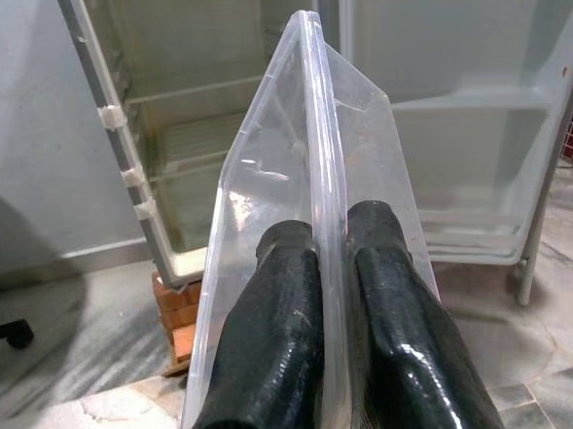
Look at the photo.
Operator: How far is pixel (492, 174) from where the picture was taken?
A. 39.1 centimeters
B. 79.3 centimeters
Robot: B
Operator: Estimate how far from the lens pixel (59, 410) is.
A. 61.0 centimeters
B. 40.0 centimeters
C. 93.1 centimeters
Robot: C
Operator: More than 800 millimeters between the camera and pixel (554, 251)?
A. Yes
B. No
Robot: A
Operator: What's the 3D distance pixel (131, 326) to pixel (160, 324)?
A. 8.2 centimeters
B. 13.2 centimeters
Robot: A
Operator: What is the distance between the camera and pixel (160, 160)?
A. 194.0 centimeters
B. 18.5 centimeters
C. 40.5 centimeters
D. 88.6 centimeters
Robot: D
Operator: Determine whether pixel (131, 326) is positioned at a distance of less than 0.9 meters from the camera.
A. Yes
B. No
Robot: B
